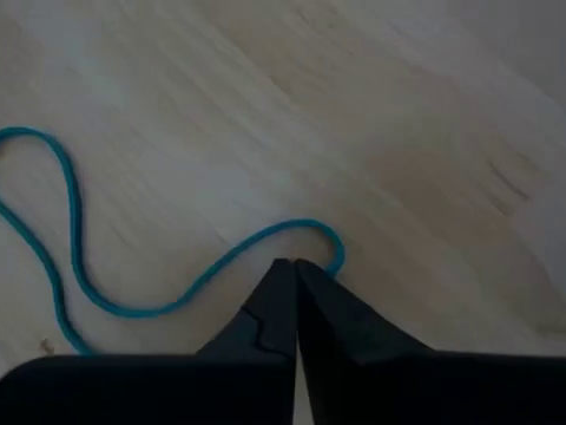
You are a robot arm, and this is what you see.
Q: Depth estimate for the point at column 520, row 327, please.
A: Roughly 9.1 centimetres.
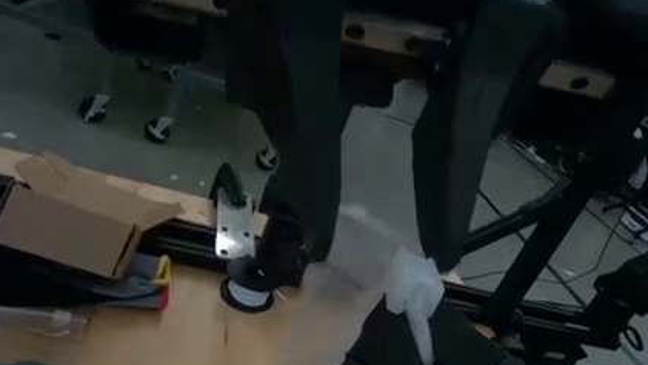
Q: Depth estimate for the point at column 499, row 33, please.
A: Roughly 14.1 centimetres.
